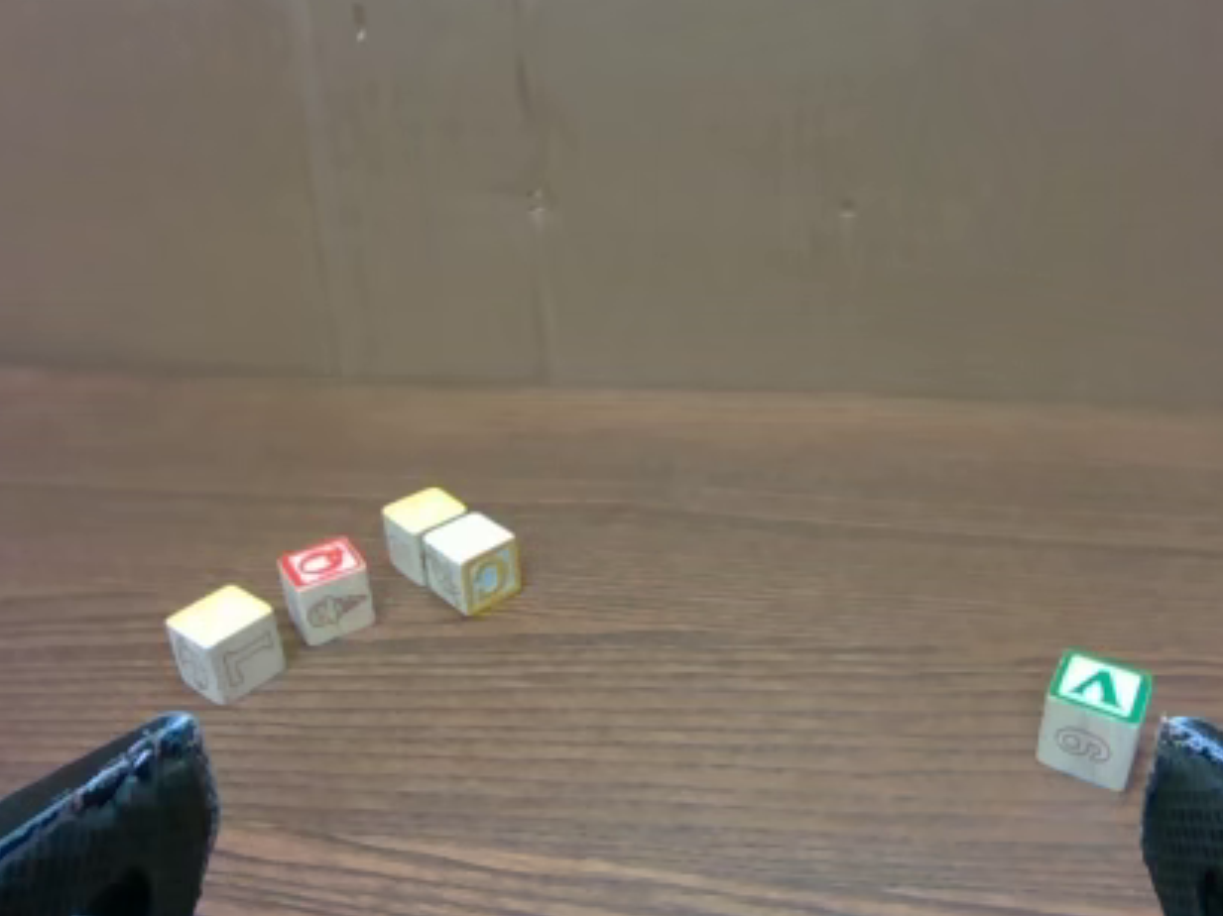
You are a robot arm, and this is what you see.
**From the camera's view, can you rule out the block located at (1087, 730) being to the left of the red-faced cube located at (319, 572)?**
yes

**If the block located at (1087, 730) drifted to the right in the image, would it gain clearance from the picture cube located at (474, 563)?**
yes

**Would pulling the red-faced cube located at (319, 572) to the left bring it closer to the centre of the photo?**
no

